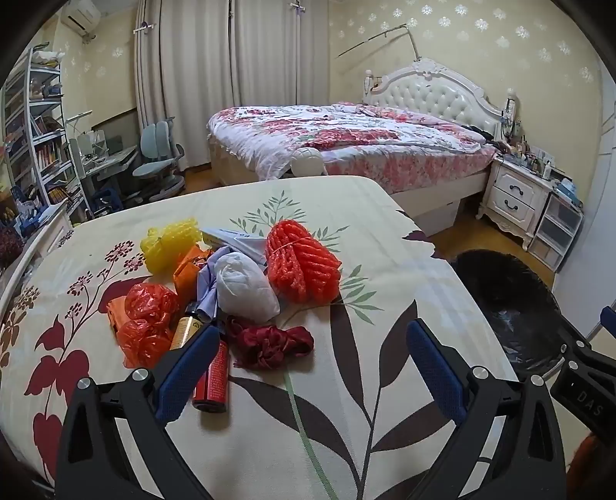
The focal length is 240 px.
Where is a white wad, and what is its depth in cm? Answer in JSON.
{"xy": [245, 286], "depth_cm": 16.2}
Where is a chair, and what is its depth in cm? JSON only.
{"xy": [158, 154], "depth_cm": 186.4}
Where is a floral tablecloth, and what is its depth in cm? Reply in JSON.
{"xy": [346, 384], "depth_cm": 14.6}
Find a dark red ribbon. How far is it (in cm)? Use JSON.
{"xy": [269, 342], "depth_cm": 15.2}
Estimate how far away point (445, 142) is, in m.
0.99
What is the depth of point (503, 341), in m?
0.31
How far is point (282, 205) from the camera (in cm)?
34.7
